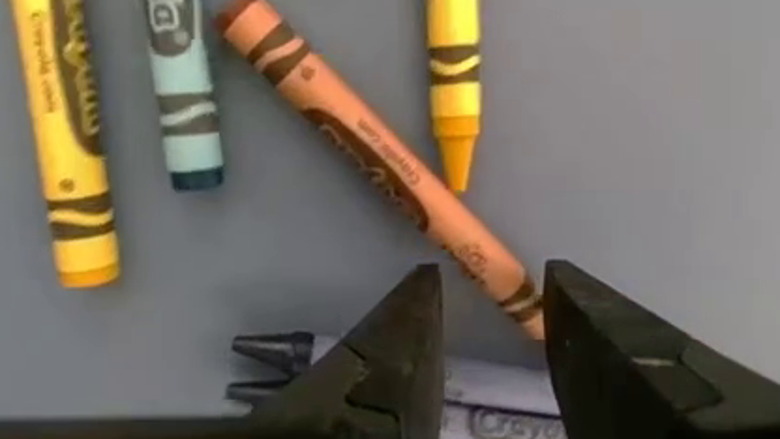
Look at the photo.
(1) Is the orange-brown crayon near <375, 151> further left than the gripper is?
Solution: yes
